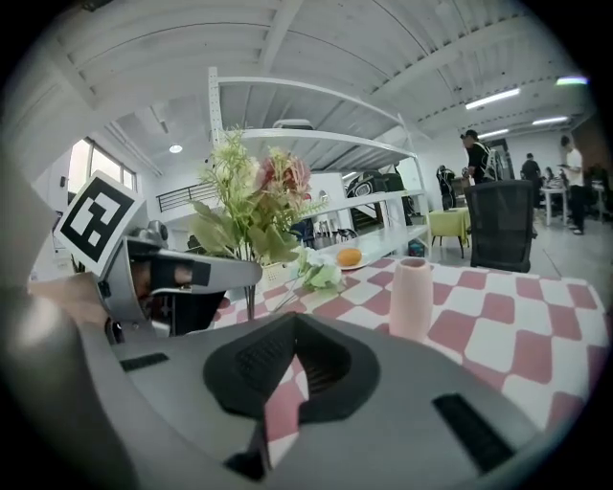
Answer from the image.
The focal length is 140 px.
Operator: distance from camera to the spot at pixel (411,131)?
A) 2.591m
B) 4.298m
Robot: A) 2.591m
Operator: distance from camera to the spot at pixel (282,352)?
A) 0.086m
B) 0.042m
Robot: A) 0.086m
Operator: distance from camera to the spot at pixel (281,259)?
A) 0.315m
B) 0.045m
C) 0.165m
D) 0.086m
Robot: C) 0.165m
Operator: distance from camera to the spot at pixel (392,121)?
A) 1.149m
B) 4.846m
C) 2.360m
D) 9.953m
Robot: A) 1.149m
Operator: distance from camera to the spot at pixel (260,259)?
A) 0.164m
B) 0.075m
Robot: A) 0.164m
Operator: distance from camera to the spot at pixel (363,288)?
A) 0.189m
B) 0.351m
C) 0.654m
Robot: B) 0.351m
